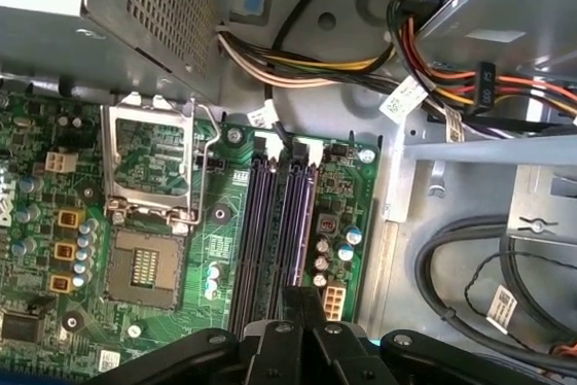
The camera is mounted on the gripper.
Q1. To set a sponge in the same half of the image as the open processor socket, should the robot put it in the left or right half?
A1. Left

Q2. Does the open processor socket appear somewhere other than right of the photo's centre?
A2. Yes

